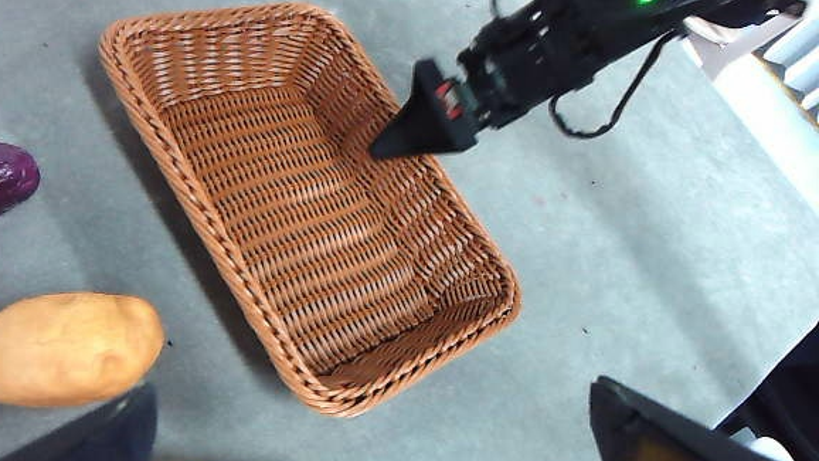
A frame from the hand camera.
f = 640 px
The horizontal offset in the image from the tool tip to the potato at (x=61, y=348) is 15.2cm to the left.
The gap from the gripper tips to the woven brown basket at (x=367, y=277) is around 34.4cm.
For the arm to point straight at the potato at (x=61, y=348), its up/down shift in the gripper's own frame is 7.2cm down.
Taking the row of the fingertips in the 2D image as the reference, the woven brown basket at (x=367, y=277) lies above it.
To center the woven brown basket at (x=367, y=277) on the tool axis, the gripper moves 0.6cm to the left and 9.9cm down.
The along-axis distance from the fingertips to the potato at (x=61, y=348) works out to 16.4cm.
